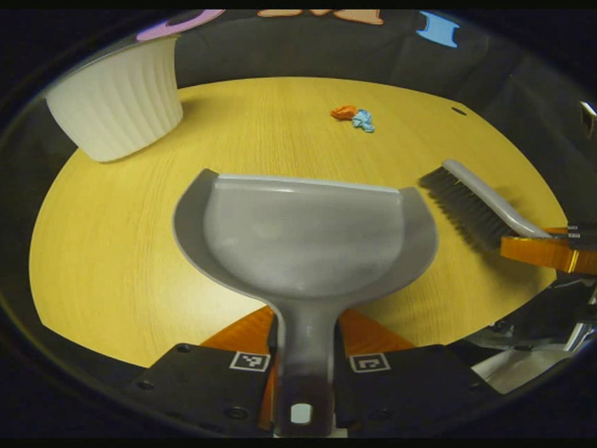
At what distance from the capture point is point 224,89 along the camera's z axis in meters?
0.426

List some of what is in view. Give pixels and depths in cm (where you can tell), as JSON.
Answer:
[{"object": "yellow desktop", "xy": [101, 252]}, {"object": "white ribbed garbage bin", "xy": [115, 105]}, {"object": "broom", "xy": [479, 199], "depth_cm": 19.3}, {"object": "grey dustpan", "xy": [304, 241], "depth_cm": 18.2}]

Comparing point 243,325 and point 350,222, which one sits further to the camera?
point 350,222

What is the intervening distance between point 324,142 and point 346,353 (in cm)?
30.1

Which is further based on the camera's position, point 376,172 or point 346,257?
point 376,172

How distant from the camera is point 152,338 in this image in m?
0.146

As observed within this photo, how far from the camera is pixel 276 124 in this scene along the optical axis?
0.330 m

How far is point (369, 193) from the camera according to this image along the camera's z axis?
205 millimetres

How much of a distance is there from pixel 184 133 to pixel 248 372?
0.382 meters

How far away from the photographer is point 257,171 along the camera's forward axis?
0.868 ft

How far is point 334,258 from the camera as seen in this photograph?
0.571 ft

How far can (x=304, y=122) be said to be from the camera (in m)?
0.337

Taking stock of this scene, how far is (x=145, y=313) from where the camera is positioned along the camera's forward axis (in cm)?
15.9

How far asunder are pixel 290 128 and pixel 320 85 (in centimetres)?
26.9

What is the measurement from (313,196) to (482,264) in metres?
0.224

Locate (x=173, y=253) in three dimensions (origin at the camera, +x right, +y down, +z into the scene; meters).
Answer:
(-0.125, 0.032, 0.197)

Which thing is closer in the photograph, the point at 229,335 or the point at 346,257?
the point at 229,335

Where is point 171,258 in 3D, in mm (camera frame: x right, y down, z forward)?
(-125, 38, 193)
